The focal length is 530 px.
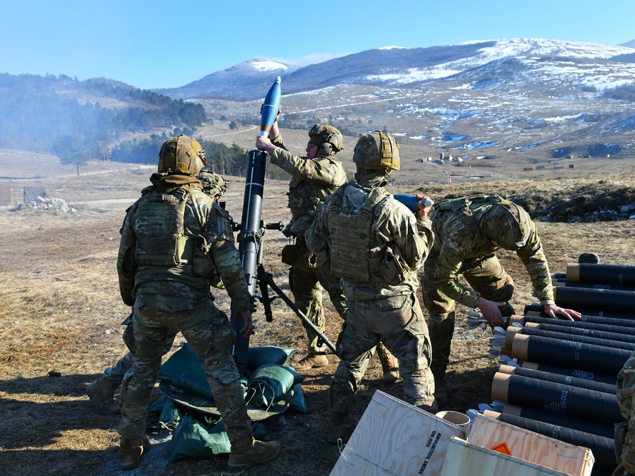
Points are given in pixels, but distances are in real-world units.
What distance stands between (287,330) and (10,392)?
3.32 meters

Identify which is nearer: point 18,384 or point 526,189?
point 18,384

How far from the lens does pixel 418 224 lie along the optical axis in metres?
4.06

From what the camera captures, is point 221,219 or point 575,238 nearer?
point 221,219

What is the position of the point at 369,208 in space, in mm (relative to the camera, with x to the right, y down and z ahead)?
(384, -215, 3910)

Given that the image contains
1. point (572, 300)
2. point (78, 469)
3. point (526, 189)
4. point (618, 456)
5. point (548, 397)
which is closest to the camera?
point (618, 456)

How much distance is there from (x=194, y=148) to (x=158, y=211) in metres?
0.62

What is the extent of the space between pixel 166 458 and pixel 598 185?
48.2 feet

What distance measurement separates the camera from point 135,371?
4.09m

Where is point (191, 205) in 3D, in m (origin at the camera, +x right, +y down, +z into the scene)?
(-0.93, -0.24, 3.98)

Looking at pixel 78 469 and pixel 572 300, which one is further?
pixel 572 300

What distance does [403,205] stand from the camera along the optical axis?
13.4ft

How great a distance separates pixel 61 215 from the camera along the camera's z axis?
67.6ft

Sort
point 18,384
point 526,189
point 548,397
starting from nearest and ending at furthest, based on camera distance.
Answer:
point 548,397 < point 18,384 < point 526,189

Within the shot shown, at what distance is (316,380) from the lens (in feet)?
19.3

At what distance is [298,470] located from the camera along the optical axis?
4.12 meters

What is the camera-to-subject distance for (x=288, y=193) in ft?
20.7

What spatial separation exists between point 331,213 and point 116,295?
6656 millimetres

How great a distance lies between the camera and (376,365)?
606cm

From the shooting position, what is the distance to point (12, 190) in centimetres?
2821

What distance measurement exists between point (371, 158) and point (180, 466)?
2.81 metres

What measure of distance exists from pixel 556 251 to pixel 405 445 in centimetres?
831

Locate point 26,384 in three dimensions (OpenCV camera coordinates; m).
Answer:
(-3.22, 1.62, 5.95)
